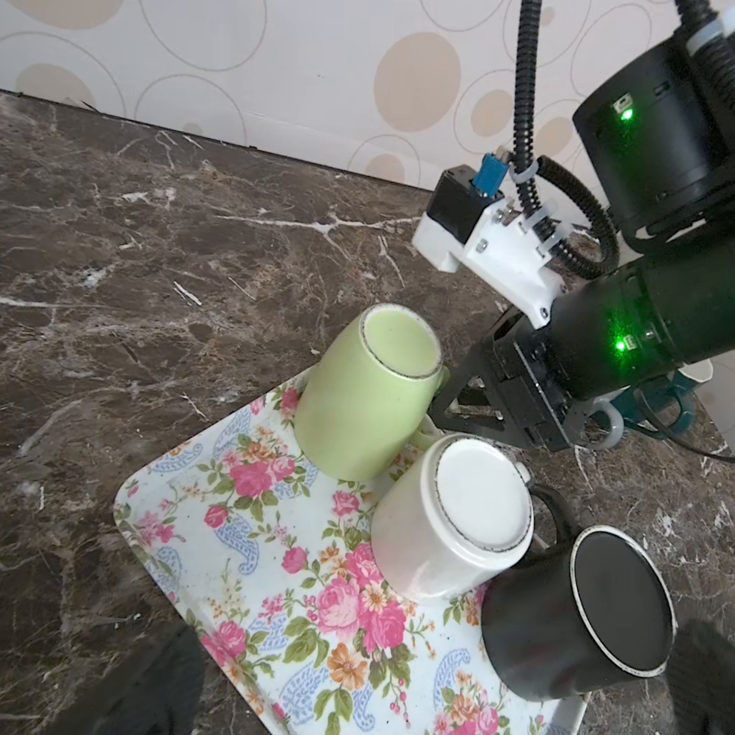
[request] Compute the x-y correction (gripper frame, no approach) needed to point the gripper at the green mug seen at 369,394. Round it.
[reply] Shift 4 centimetres left and 5 centimetres down.
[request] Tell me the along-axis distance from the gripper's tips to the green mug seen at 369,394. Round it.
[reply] Still 20 centimetres.
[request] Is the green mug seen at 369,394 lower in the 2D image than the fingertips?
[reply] No.
